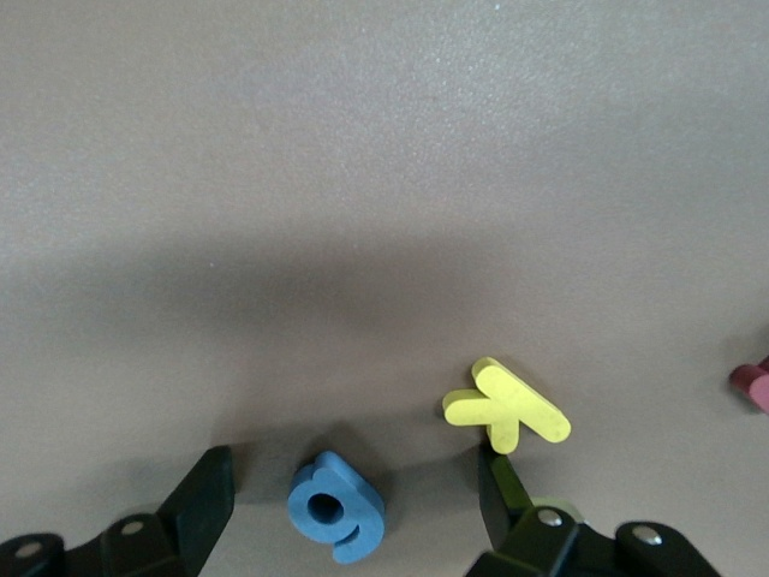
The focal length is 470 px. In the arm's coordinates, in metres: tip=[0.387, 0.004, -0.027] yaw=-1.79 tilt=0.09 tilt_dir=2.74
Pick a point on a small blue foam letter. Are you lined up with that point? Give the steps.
Small blue foam letter: pixel (334, 507)
Spot straight below the gripper: (356, 459)
Error right in the picture ≈ -0.005 m
Error up in the picture ≈ -0.004 m
Picture right, in the arm's axes = (cos(yaw), sin(yaw)) = (cos(-1.79), sin(-1.79)) = (-0.217, -0.976)
Picture up, in the arm's axes = (-sin(yaw), cos(yaw)) = (0.976, -0.217)
Move = error right × picture right + error up × picture up = -0.005 × (-0.217, -0.976) + (-0.004) × (0.976, -0.217) = (-0.003, 0.006) m
Target = tip + move = (0.387, 0.004) + (-0.003, 0.006) = (0.384, 0.010) m
Distance to move = √((-0.003)² + 0.006²) = 0.007 m
Lined up (within 0.02 m)? 0.007 < 0.02, so yes
